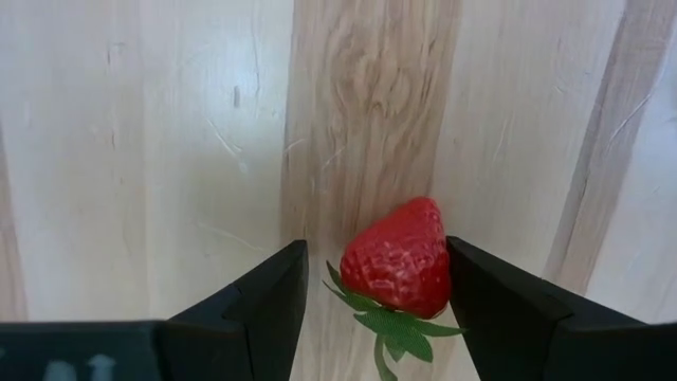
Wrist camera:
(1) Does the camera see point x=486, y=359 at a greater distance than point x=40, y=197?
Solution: No.
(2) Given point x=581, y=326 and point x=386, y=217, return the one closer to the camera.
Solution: Point x=581, y=326.
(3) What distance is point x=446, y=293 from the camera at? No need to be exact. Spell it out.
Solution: Eighty-nine millimetres.
